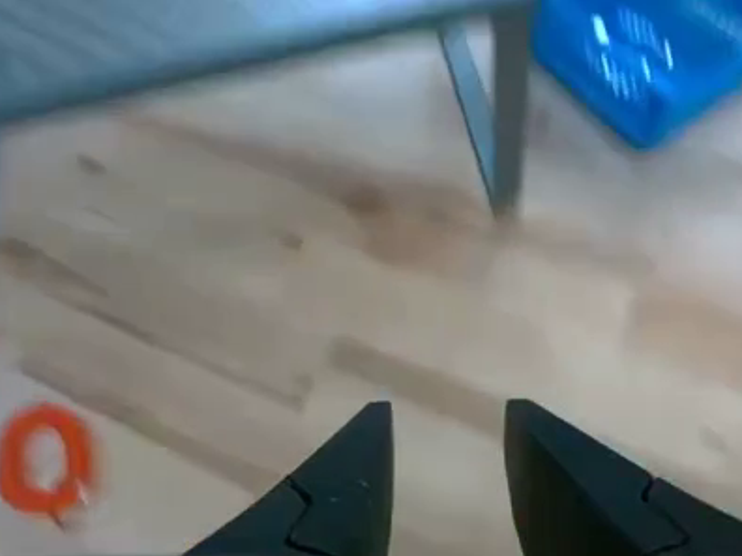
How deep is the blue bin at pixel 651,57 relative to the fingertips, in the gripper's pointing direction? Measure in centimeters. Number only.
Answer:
24.3
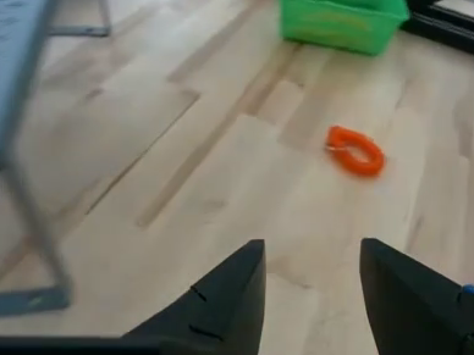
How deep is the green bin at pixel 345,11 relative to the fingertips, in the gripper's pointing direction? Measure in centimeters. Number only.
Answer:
37.9
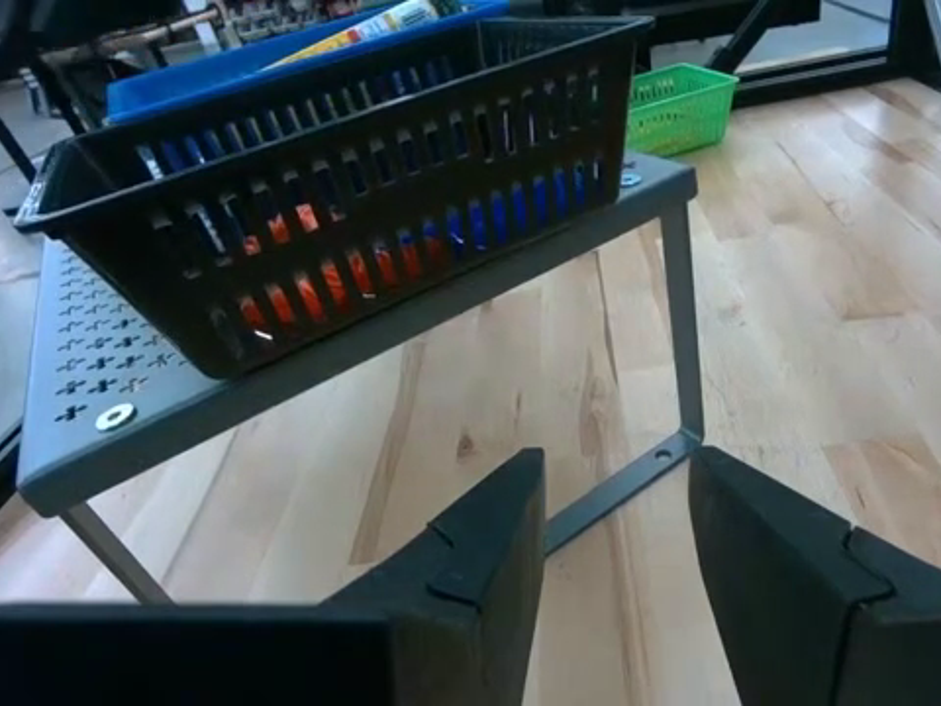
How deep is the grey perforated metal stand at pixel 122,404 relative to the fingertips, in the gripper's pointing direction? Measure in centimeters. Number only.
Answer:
5.1
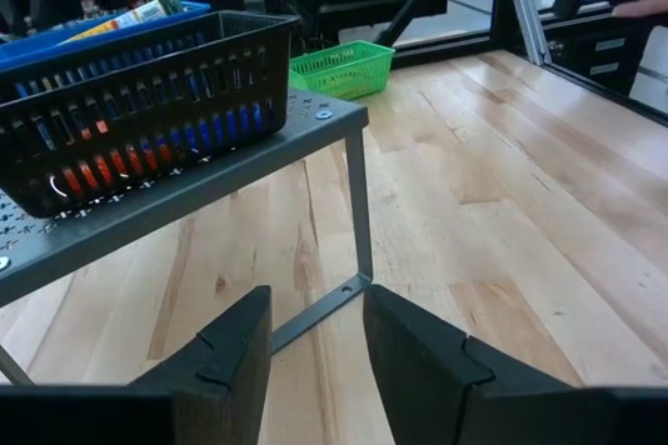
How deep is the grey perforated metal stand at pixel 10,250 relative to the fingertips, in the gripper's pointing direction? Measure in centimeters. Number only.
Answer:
5.6
